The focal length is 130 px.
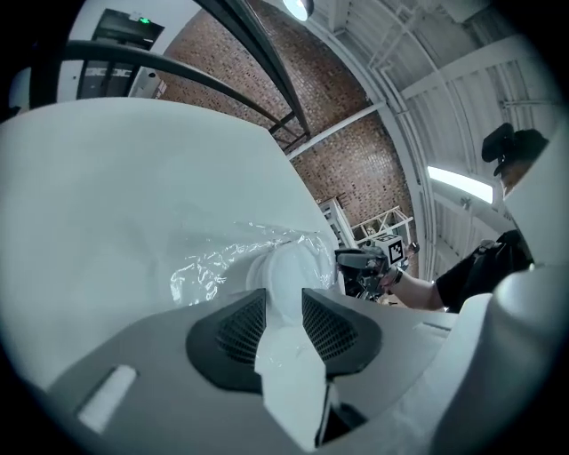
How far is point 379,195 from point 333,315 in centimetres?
338.5

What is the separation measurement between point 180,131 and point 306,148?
2.77 m

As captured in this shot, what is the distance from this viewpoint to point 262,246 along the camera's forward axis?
0.577 feet

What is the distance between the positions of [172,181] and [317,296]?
0.16 m

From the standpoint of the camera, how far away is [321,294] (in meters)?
0.09

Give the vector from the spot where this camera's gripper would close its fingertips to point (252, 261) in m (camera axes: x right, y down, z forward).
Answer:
(-0.045, -0.010, 0.040)

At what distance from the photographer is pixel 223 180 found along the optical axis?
0.530 ft

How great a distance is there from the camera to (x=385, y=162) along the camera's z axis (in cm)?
228.2

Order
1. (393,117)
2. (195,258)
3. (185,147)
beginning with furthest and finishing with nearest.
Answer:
(393,117) → (185,147) → (195,258)

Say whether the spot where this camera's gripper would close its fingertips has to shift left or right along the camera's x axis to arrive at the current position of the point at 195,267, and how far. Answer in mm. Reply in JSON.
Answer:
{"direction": "left", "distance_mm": 79}

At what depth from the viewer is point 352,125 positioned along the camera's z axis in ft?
6.92

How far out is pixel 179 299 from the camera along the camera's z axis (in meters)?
0.07

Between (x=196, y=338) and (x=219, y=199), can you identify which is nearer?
(x=196, y=338)

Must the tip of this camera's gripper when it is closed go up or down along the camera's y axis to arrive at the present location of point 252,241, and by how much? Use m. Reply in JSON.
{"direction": "up", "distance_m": 0.032}

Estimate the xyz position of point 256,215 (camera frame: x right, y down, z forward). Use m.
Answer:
(-0.041, -0.013, 0.193)

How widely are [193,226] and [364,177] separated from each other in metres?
3.17

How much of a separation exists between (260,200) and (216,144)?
0.11 m

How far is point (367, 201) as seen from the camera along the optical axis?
2765 millimetres

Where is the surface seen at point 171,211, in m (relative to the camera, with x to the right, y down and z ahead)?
(-0.093, -0.010, 0.092)

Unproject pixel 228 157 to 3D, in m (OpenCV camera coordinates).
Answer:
(-0.088, -0.103, 0.188)

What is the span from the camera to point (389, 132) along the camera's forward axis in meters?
1.96

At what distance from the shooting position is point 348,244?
1414mm

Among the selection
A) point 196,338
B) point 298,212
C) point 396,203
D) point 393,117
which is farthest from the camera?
point 396,203

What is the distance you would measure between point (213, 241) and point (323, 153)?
2.91 meters

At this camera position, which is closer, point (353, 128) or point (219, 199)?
point (219, 199)

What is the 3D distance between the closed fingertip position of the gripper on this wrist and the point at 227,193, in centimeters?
13.1
